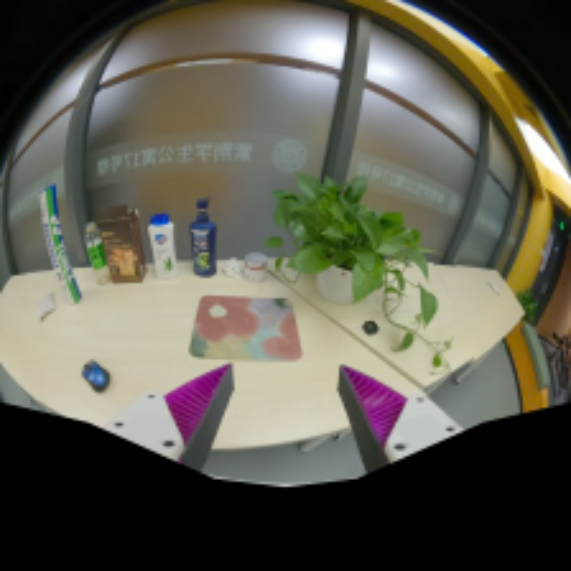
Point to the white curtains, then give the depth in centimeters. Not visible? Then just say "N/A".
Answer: N/A
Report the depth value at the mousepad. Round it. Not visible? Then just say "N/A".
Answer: From where the picture was taken, the mousepad is about 54 cm away.
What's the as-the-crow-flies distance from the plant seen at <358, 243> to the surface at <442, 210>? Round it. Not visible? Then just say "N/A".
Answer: The vector from the plant seen at <358, 243> to the surface at <442, 210> has a length of 86 cm.
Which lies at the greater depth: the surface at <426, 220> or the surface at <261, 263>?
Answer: Given the surface at <426, 220> and the surface at <261, 263>, the farther one from the lens is the surface at <426, 220>.
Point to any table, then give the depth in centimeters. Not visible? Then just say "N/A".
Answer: <154, 383>, 37 cm
